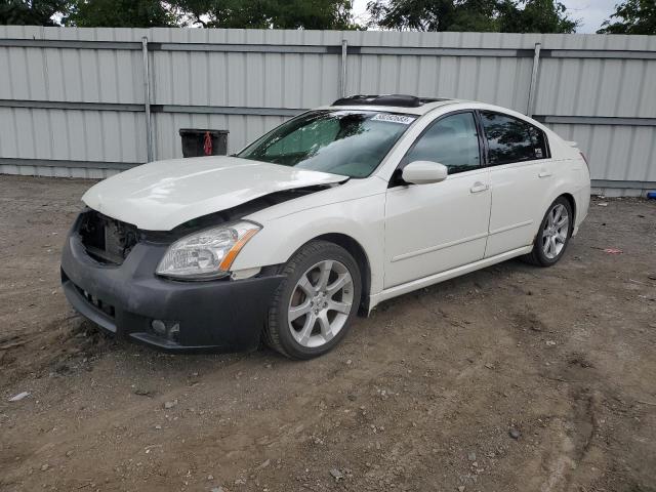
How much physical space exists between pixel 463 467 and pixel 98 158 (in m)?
9.09

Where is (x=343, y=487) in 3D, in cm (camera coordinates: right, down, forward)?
(7, 101, 234)

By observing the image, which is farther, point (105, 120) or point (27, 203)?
point (105, 120)

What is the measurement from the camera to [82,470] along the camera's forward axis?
7.85 feet

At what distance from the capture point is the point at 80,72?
9.51 metres

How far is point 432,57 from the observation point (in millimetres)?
9055

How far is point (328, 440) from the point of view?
2646 mm

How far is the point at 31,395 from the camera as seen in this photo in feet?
9.73

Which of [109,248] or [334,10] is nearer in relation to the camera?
[109,248]

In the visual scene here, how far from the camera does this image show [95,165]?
9906mm

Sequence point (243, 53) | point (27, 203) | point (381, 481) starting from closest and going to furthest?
point (381, 481) < point (27, 203) < point (243, 53)

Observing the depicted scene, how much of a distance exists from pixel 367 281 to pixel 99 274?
159 cm

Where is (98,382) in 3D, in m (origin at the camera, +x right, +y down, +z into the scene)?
(-1.27, 0.76, 3.10)

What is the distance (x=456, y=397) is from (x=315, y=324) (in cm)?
93

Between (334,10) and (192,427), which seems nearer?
(192,427)

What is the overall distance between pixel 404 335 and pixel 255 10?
31.7 m

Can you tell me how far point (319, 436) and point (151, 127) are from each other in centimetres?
809

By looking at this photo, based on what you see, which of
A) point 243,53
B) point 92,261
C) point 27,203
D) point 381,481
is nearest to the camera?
point 381,481

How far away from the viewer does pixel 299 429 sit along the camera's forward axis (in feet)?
8.91

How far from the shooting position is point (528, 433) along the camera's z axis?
108 inches

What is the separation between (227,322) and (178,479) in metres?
0.82

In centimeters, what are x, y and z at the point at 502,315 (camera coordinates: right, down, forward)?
(132, 52, 423)

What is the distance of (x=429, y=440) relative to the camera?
8.75ft
